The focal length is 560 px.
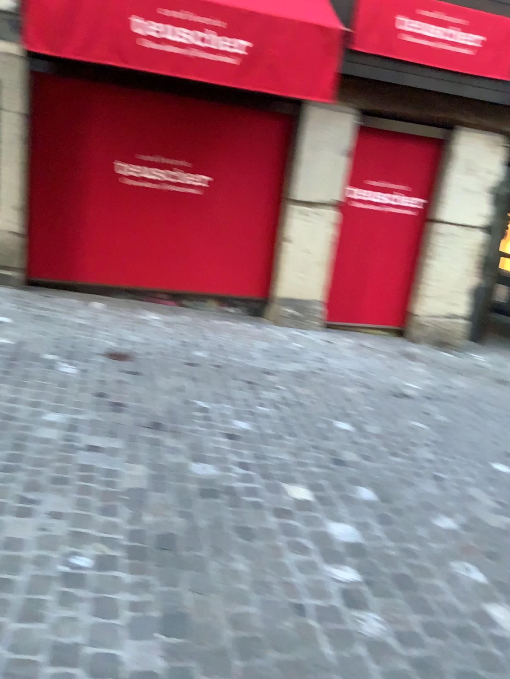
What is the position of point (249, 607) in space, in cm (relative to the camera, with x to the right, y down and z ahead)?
(-1, 89, 182)

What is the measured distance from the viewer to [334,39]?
4.45 m

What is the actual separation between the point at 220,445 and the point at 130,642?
1.43 meters

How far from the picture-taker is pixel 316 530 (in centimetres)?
235

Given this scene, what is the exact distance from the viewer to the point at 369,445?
11.0 ft

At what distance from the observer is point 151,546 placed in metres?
2.03

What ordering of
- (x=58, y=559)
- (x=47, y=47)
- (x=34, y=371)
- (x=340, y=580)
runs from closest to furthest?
(x=58, y=559) → (x=340, y=580) → (x=34, y=371) → (x=47, y=47)

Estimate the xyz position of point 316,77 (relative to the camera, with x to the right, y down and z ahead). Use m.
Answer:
(0.49, -2.03, 4.47)

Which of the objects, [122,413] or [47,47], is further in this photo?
[47,47]

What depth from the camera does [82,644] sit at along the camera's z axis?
154cm

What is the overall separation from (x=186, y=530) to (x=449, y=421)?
2503 millimetres

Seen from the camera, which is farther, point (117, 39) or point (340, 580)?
point (117, 39)

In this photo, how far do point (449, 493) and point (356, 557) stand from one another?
963mm

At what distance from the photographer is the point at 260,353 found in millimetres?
4824

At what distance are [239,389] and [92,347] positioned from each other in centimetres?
113

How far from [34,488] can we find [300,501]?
3.74ft

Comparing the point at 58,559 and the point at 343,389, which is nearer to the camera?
the point at 58,559

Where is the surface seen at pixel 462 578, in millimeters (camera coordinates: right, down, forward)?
(817, 967, 2211)

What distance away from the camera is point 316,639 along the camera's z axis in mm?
1738

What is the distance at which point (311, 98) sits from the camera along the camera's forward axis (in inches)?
178

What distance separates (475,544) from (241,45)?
12.3 ft

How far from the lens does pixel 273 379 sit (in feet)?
13.8

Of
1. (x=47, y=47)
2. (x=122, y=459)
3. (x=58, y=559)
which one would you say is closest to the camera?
(x=58, y=559)
